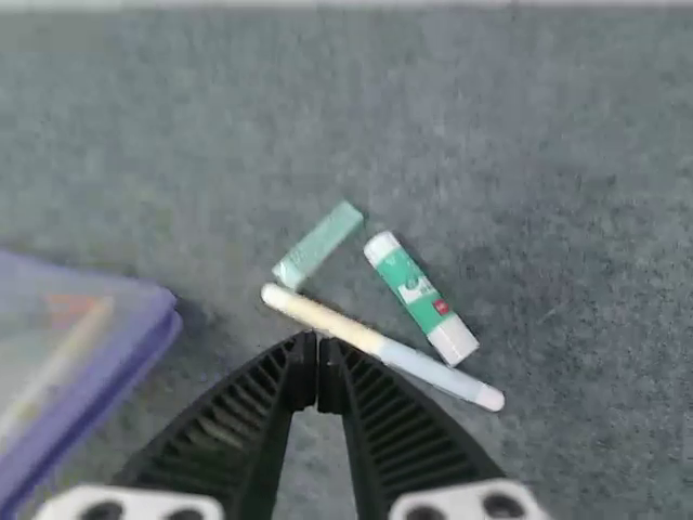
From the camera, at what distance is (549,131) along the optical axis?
0.338 meters

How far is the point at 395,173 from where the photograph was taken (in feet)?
1.063

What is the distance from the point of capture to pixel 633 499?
0.828 ft

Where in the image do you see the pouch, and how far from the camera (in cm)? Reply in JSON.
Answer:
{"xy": [76, 347], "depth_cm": 27.6}

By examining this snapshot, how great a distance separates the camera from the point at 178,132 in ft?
1.104

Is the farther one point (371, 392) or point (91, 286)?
point (91, 286)

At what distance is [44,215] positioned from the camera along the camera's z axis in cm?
31.1

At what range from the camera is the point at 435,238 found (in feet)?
1.004

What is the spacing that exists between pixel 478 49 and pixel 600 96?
9.4cm

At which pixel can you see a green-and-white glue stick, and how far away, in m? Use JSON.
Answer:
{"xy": [420, 295], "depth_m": 0.272}

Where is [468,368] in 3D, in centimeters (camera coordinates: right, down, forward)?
(6.3, 6.1, 27.6)

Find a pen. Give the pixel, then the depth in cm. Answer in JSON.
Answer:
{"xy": [379, 345], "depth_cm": 27.2}

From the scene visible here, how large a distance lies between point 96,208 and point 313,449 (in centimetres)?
20.2

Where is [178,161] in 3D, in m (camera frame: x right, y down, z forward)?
(-0.119, -0.066, 0.327)

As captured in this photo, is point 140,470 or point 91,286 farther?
point 91,286

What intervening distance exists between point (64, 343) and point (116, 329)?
30 millimetres

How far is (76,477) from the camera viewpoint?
0.252 metres

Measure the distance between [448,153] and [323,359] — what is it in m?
0.241

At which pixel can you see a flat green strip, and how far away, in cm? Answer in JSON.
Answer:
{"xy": [317, 244], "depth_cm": 30.0}

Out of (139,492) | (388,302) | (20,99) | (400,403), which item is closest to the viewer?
(139,492)

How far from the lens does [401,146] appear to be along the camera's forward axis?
333mm
